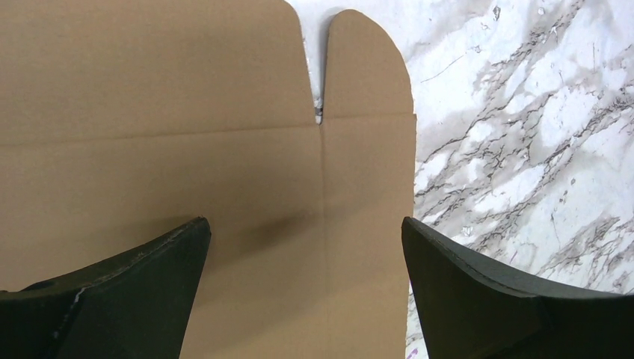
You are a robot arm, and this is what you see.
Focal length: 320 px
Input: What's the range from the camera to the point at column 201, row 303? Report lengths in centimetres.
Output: ~16.7 centimetres
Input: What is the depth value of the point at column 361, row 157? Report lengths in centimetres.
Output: ~18.4 centimetres
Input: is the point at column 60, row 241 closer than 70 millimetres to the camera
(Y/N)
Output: N
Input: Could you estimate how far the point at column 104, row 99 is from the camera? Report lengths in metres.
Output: ~0.130 metres
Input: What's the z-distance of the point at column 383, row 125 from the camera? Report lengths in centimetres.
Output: ~18.5 centimetres
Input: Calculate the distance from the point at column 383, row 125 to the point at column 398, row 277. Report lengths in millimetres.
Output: ~103 millimetres
